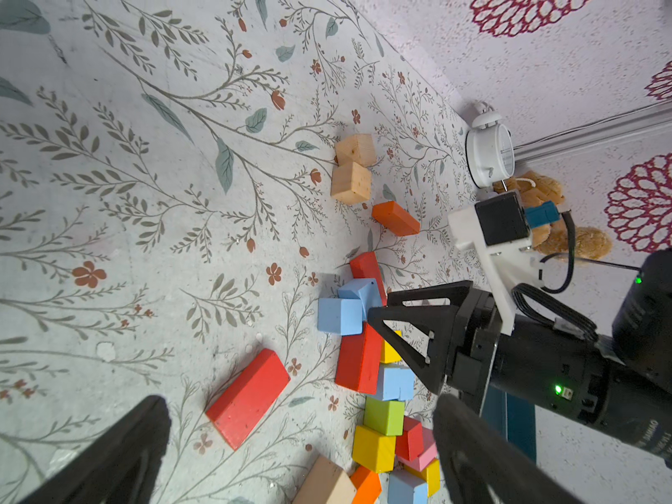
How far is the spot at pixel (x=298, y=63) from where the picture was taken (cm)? Approximately 27.9 cm.
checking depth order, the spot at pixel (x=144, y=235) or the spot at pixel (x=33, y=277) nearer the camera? The spot at pixel (x=33, y=277).
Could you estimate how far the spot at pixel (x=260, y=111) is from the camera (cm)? Approximately 24.3 cm.
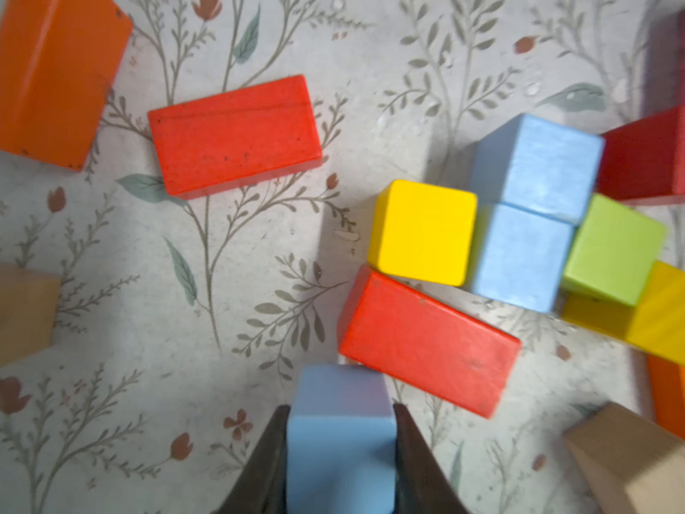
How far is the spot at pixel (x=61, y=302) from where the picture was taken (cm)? Approximately 11.7 cm.
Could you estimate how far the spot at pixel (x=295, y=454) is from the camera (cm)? Approximately 7.3 cm.
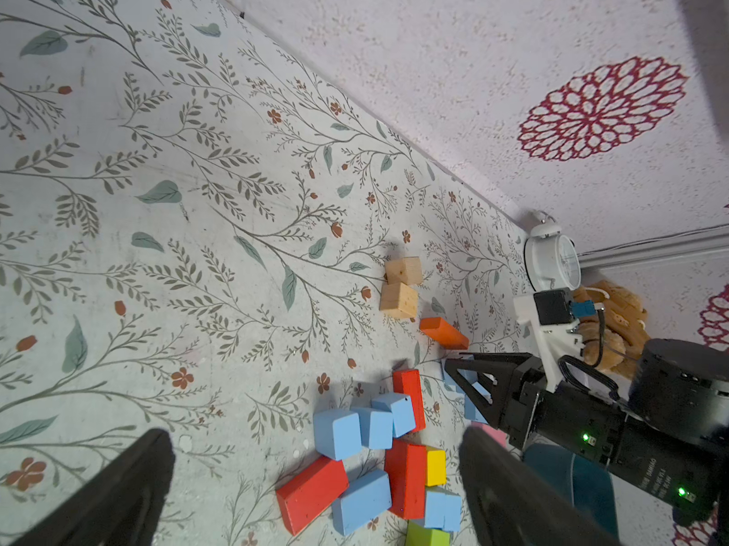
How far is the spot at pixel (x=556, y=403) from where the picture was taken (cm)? Approximately 31.5 cm.
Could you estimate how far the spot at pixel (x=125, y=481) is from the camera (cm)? Approximately 6.8 cm.
